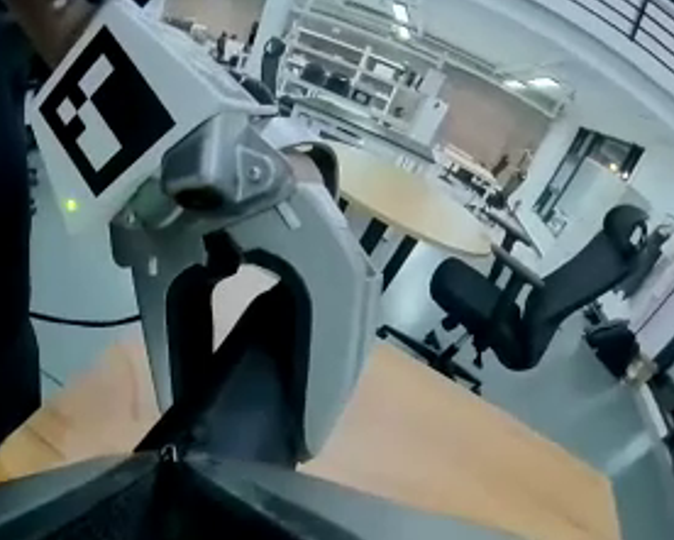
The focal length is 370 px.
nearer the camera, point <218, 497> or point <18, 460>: point <218, 497>
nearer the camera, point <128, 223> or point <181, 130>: point <181, 130>
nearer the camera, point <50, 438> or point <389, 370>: point <50, 438>
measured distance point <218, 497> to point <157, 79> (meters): 0.132
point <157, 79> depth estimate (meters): 0.110
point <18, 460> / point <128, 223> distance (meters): 0.300
